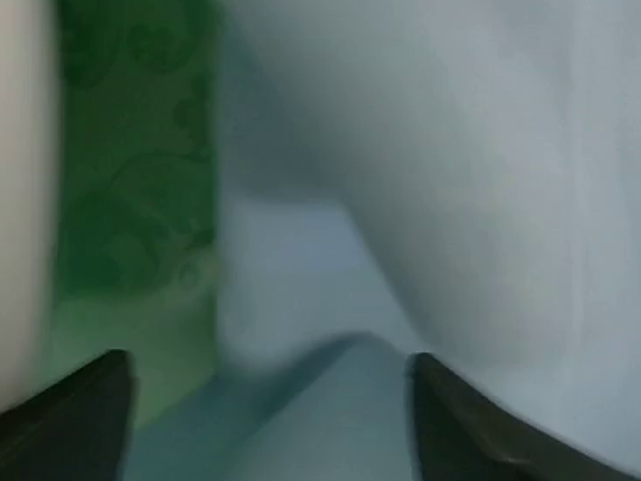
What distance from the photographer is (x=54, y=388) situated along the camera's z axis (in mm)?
115

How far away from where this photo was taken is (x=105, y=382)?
124mm

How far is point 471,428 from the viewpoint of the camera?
0.098m

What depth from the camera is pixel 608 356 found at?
19.7 centimetres

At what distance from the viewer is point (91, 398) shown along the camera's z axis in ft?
0.381

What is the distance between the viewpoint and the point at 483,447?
3.60 inches

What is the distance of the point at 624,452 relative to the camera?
19.8 centimetres
